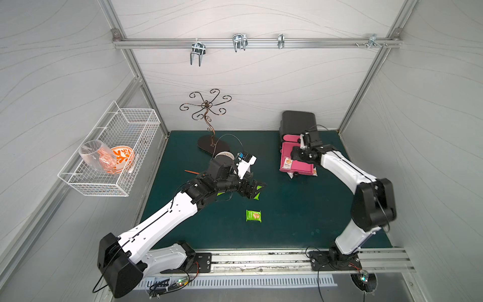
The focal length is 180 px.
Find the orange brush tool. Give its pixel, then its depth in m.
(199, 174), 0.577 m
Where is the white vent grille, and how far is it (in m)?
(328, 279), 0.720 m
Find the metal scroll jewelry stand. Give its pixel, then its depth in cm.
(211, 143), 114.0 cm
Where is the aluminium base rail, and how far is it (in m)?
(261, 265), 0.753 m
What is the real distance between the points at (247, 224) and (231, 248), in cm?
12.3
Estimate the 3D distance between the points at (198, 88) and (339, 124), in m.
0.937
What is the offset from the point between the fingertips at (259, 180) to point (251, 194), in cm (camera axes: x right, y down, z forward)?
-3.4, 3.0, -9.1
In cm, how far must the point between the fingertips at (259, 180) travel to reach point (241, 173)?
10.7
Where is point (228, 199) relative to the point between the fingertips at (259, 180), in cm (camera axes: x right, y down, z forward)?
-11.2, 5.7, -5.9
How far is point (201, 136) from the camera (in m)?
1.191
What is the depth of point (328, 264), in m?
0.740
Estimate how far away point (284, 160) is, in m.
1.021
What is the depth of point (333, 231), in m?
0.833
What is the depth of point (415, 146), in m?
0.737
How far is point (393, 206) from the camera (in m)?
0.488
